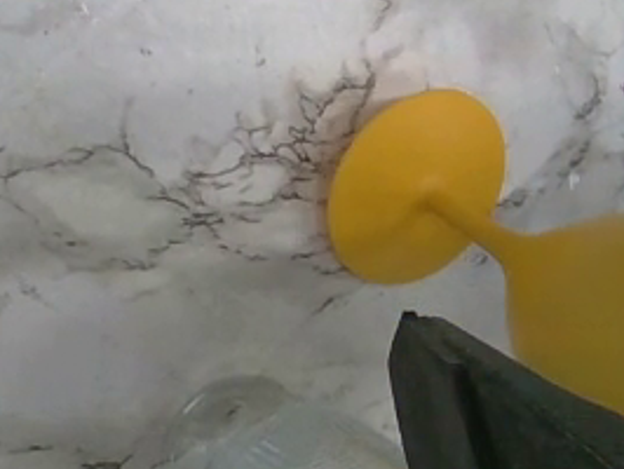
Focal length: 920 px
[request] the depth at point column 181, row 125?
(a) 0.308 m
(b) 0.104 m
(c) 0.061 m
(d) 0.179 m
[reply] (a) 0.308 m
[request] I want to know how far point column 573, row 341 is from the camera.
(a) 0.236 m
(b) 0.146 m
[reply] (a) 0.236 m
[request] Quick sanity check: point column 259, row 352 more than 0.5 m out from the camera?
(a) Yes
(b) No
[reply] (b) No
